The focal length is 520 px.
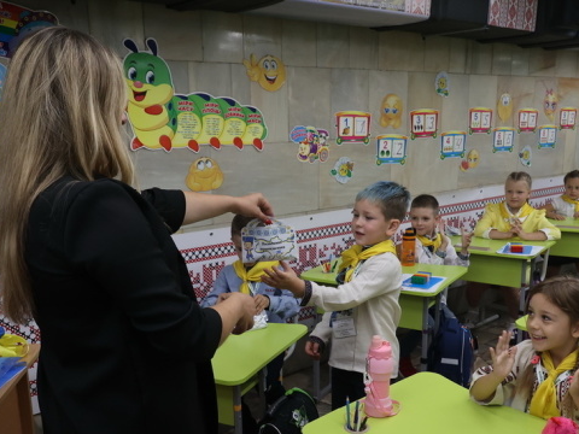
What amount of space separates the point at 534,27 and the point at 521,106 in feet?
3.79

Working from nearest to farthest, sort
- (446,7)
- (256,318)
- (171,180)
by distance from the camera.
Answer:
1. (256,318)
2. (171,180)
3. (446,7)

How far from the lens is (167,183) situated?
10.4 feet

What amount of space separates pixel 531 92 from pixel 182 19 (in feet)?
14.0

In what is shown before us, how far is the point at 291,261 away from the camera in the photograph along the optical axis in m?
2.09

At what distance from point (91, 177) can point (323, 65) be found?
3062 millimetres

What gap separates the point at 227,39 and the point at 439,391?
247 centimetres

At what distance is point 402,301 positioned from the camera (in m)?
3.33

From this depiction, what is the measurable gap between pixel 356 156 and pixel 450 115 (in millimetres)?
1304

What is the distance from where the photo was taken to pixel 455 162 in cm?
507

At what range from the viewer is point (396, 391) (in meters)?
1.83

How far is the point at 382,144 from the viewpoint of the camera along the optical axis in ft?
14.3

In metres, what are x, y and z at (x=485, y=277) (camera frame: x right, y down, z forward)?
(1.56, 0.49, 4.15)

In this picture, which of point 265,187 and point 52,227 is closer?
point 52,227

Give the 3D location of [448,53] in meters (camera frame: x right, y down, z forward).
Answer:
(1.45, -1.50, 4.77)

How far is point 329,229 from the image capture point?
410cm

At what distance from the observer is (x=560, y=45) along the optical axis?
5.40m

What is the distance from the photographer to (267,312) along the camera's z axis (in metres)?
3.01

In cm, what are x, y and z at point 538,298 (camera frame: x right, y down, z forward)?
(91, 30, 190)

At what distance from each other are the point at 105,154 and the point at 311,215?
2946 millimetres

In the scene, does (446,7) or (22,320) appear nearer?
(22,320)

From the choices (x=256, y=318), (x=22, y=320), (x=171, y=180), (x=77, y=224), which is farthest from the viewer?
(x=171, y=180)

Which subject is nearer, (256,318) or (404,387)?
(404,387)
